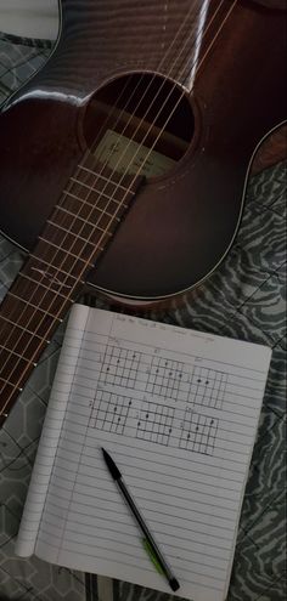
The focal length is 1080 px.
Camera-to-pixel (57, 477) range? I need it in inches. A rough figure will do.
I'd estimate 39 in.
Camera-to-pen clip at pixel (152, 555) range? I need it in inches. A rough figure will do.
I'd estimate 38 in.
Camera-to-pixel (271, 493) range? I need it in inches. A rough figure will do.
I'd estimate 40 in.
Camera-to-guitar sound hole at pixel (139, 124) range? I need it in inches. A rough figure will do.
I'd estimate 39 in.
